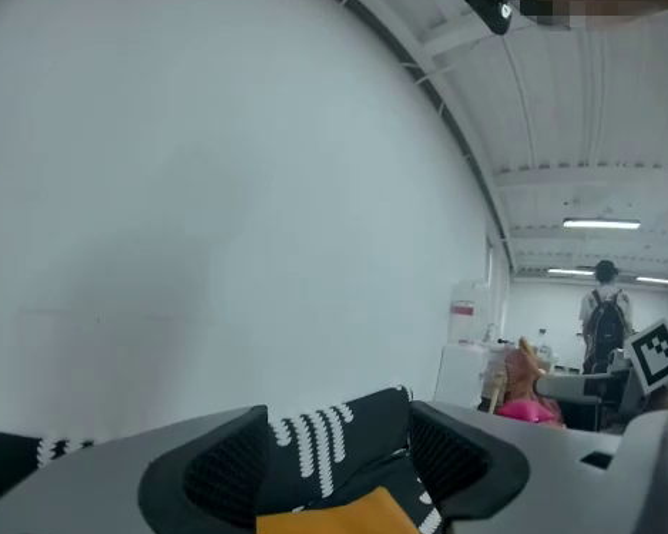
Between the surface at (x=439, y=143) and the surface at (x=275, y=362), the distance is 1759 millimeters.
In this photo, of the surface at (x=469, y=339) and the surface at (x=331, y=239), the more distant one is the surface at (x=469, y=339).
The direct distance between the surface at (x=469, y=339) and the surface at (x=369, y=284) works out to 930 millimeters.
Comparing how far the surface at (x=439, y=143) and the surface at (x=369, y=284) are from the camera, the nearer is the surface at (x=369, y=284).
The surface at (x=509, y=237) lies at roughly 3019 millimeters from the camera.
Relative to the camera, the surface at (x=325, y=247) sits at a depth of 652 millimeters.
